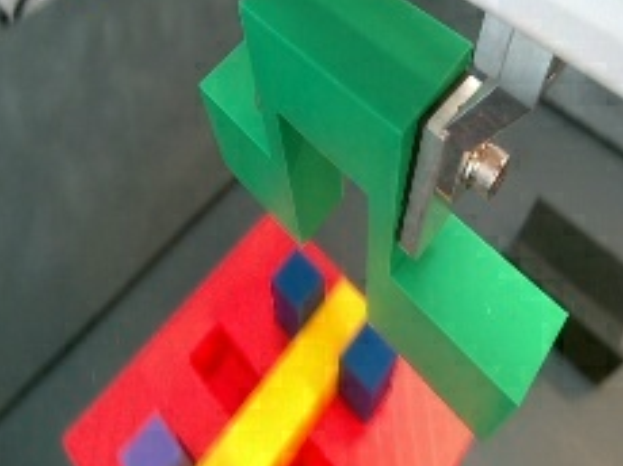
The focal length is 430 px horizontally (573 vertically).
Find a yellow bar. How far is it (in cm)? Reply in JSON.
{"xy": [261, 432], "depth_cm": 29.8}
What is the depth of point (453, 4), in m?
0.599
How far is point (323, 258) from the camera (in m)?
0.390
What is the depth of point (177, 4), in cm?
45.1
